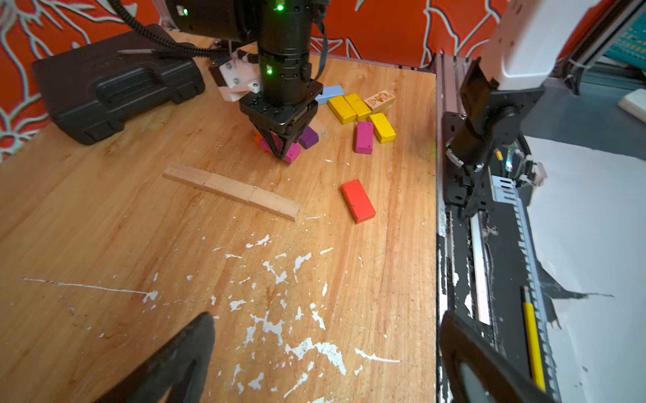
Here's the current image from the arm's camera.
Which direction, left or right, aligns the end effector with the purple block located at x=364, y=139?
right

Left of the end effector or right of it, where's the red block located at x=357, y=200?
right

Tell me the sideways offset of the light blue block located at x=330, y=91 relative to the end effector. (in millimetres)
right by 8 mm

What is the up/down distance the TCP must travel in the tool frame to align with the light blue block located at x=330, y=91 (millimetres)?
up by 55 mm

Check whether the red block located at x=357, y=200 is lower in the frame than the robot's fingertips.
no

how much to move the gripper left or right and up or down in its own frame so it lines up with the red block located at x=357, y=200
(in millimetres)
right by 46 mm; down by 72 mm

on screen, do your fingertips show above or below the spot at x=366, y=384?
above

